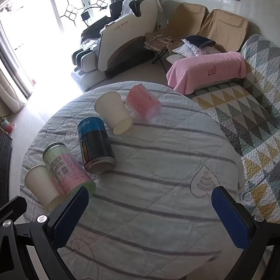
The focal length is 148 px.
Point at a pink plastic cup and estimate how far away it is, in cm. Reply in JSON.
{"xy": [143, 103], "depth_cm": 32.8}
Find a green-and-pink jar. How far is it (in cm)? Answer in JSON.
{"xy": [66, 171], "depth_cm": 23.9}
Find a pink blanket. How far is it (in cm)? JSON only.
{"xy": [206, 69], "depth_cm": 78.3}
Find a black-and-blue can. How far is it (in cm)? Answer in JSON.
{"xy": [95, 146], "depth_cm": 26.9}
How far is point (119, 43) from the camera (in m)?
1.362
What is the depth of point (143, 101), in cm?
32.7
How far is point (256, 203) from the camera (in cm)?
54.7
